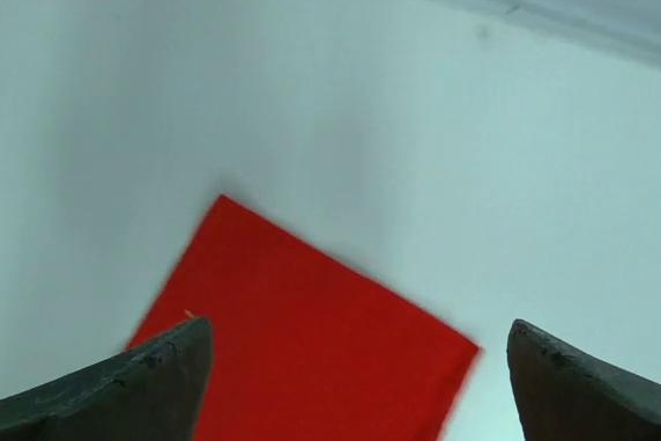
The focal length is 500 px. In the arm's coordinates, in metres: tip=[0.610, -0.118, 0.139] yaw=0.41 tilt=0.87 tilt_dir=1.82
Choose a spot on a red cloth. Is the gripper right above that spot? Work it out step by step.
Red cloth: at (341, 366)
Where the gripper would land: (317, 300)
Error right in the picture ≈ 0.012 m
Error up in the picture ≈ -0.036 m
Picture right, in the arm's axes = (cos(yaw), sin(yaw)) = (cos(0.41), sin(0.41)) = (0.917, 0.399)
Picture up, in the arm's axes = (-sin(yaw), cos(yaw)) = (-0.399, 0.917)
Move = error right × picture right + error up × picture up = 0.012 × (0.917, 0.399) + (-0.036) × (-0.399, 0.917) = (0.025, -0.028) m
New position = tip + move = (0.610, -0.118) + (0.025, -0.028) = (0.635, -0.146) m
Distance to move = √(0.025² + (-0.028)²) = 0.038 m
Lined up (within 0.02 m)? 0.038 ≥ 0.02, so no
